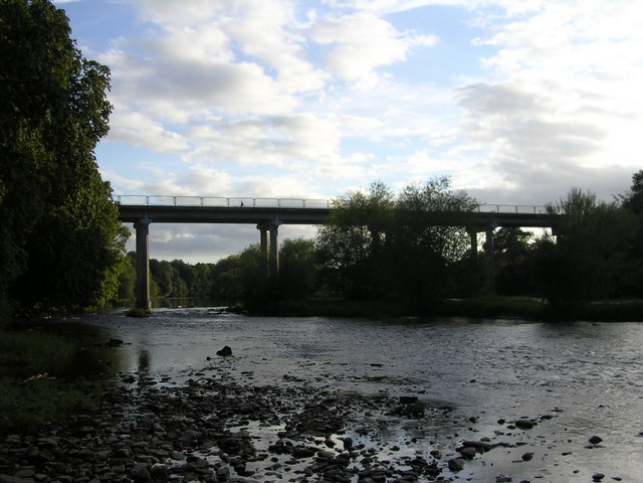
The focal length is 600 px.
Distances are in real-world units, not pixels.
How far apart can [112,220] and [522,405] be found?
40422 millimetres

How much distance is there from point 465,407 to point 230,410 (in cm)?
608

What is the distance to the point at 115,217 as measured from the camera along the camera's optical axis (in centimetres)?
5175

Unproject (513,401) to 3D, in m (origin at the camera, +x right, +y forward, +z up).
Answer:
(5.19, 16.11, -4.32)

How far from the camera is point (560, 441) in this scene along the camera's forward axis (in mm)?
12078

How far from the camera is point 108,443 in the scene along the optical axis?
11.5 metres

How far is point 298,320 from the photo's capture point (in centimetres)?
6162

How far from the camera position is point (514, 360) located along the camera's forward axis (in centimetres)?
2489

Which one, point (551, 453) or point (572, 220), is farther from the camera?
point (572, 220)

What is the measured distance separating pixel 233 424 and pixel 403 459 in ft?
14.8

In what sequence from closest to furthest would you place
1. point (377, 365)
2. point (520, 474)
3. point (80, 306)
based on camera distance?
point (520, 474) → point (377, 365) → point (80, 306)

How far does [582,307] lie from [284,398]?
39.4 meters

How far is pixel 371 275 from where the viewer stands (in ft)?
251

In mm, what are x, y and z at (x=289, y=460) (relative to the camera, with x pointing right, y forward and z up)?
(-567, 10703, -3914)

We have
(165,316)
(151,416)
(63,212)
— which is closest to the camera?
(151,416)

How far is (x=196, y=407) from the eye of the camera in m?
15.3

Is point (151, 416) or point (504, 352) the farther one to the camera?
point (504, 352)

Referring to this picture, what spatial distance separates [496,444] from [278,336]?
30.0 metres

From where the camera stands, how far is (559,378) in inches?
778

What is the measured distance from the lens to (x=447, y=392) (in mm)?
17766

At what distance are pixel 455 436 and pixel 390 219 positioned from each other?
6136cm

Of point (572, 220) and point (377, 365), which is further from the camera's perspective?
point (572, 220)

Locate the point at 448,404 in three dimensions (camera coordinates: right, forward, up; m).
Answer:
(3.42, 16.06, -4.36)
